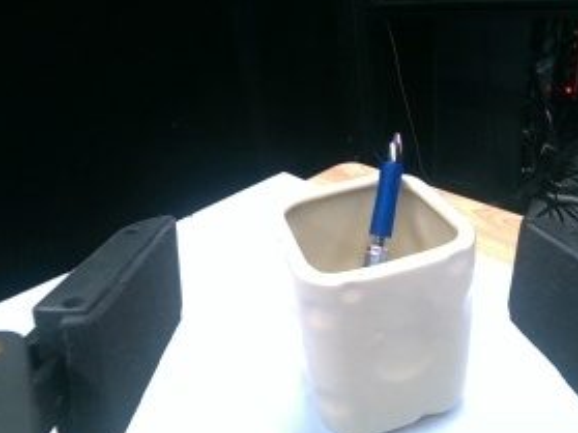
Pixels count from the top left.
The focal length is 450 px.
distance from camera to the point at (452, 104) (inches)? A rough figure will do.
I'd say 54 inches.

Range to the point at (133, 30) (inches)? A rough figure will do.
Somewhere near 41 inches.

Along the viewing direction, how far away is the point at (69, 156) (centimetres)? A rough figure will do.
Looks like 102 centimetres.

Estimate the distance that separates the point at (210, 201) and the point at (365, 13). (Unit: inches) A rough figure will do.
Somewhere around 27 inches.

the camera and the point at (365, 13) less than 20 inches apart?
No.

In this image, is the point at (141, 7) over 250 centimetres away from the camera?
No.

